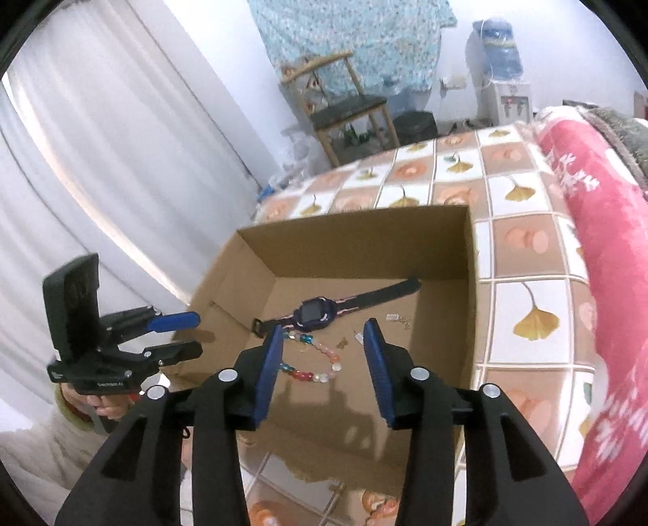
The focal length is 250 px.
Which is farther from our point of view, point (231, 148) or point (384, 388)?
point (231, 148)

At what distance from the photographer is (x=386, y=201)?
1.315 ft

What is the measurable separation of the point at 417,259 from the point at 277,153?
1555 mm

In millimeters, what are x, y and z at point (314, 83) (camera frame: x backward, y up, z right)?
(-1327, 1231, -47)

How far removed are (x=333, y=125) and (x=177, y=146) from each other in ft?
2.952

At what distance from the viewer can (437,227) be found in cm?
20.9

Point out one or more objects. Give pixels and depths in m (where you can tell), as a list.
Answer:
- coloured bead bracelet (320,364)
- open cardboard box (468,283)
- wooden chair (348,109): 1.067 m
- pink bed cover (600,202)
- purple smartwatch (316,314): 0.302 m

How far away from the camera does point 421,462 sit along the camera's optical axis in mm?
42

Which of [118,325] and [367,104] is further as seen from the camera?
[367,104]

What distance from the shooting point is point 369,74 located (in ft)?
4.152

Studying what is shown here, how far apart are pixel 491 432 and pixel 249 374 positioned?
0.083m

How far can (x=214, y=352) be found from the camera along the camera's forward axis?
291 millimetres

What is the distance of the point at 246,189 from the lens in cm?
164.9

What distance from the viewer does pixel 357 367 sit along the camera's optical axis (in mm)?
250

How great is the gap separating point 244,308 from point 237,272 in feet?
0.168

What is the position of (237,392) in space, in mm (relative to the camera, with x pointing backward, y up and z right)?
(-73, -42, -28)

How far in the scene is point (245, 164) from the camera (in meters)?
1.632

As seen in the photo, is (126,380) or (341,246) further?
(341,246)
